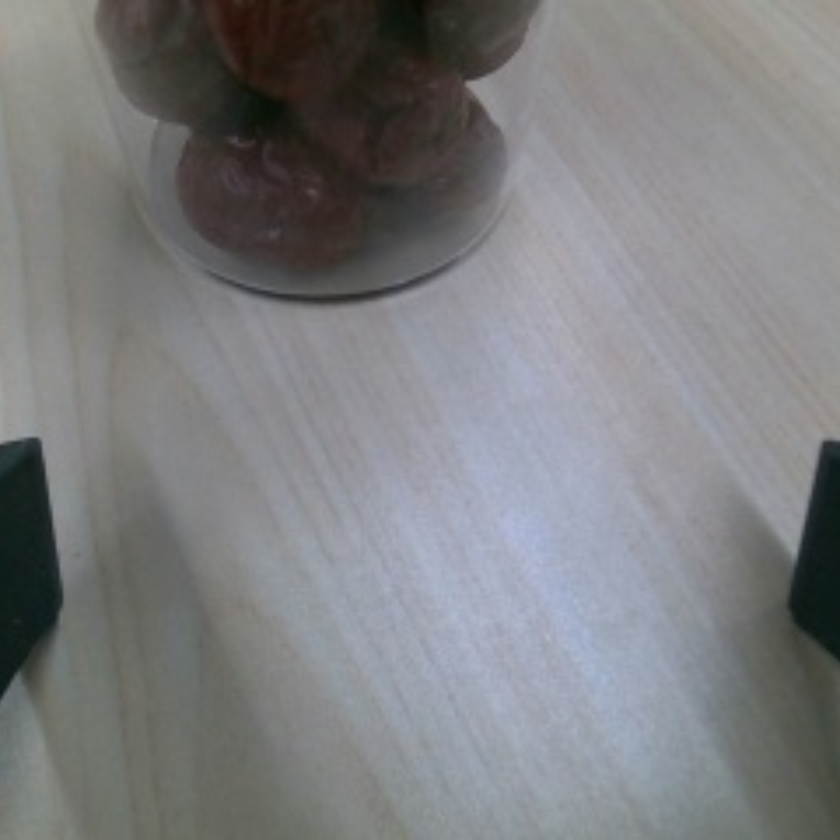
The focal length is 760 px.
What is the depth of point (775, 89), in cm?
13.8
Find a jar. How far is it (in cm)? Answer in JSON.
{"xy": [323, 113], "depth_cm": 9.3}
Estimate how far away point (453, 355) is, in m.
0.113
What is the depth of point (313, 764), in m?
0.088
